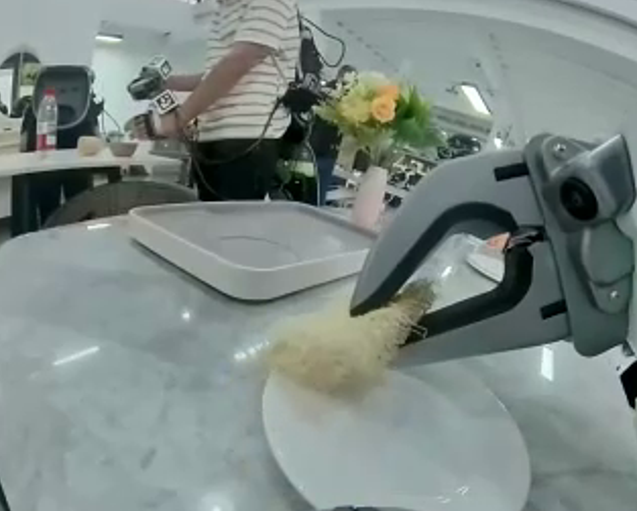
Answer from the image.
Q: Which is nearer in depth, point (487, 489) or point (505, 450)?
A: point (487, 489)
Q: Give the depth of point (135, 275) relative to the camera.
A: 26.0 cm
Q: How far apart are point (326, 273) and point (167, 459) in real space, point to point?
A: 22.3 cm
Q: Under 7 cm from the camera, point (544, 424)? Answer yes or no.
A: no
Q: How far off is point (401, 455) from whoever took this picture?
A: 12.3 cm
